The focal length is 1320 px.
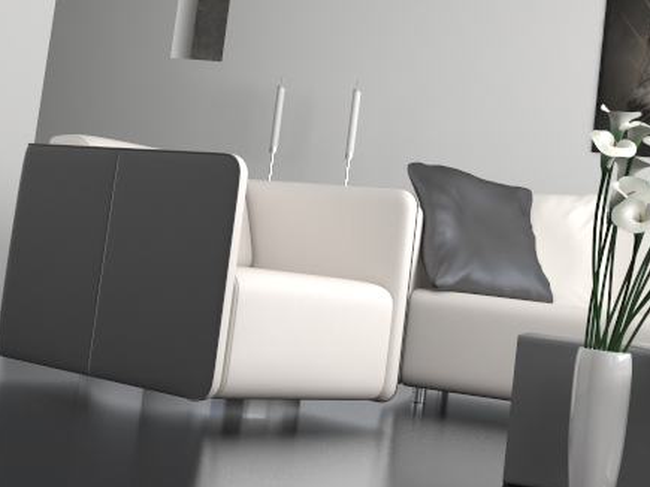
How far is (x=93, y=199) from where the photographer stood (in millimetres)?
3580

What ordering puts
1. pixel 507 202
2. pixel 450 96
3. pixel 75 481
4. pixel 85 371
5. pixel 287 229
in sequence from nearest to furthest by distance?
pixel 75 481 → pixel 85 371 → pixel 287 229 → pixel 507 202 → pixel 450 96

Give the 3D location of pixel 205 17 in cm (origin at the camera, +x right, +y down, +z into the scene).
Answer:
(-70, -133, 764)

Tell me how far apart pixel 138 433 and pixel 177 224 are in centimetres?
64

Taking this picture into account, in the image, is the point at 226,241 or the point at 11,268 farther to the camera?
the point at 11,268

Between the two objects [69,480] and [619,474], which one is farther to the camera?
[619,474]

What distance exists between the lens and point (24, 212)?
12.4 ft

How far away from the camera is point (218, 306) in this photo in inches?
128

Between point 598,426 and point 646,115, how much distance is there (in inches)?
171

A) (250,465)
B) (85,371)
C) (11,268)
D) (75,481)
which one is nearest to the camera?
(75,481)

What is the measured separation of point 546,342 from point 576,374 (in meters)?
0.22

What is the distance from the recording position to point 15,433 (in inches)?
106

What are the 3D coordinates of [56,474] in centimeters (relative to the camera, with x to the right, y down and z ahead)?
(-46, 39, 230)

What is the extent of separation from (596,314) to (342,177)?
4538 mm

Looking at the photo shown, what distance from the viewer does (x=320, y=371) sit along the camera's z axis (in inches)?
139

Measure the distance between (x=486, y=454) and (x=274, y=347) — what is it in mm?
592

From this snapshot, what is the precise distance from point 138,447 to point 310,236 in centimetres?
140

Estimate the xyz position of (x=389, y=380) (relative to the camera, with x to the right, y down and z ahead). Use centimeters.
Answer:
(18, 38, 378)

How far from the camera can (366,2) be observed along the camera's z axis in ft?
23.3

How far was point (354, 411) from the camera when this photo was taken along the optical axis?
395 cm

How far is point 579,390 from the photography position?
8.52ft

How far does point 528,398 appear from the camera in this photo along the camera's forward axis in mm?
2830

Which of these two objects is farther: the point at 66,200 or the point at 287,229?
the point at 287,229
